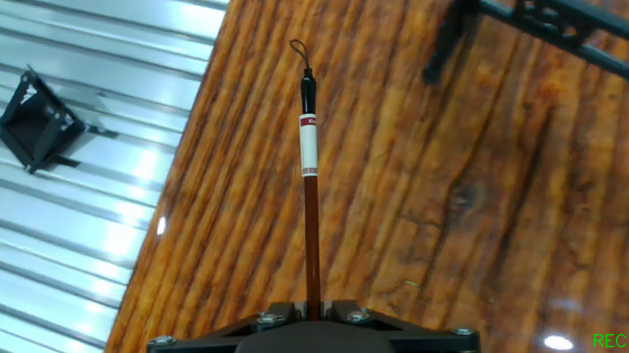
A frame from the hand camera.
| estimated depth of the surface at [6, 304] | 52.1 cm |
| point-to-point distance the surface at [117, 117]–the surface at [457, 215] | 35.9 cm |
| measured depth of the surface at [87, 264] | 51.5 cm |
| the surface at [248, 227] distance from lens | 49.6 cm |
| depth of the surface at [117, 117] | 53.9 cm |
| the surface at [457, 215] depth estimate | 46.8 cm |
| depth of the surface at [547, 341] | 43.9 cm |
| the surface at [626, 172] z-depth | 45.3 cm |
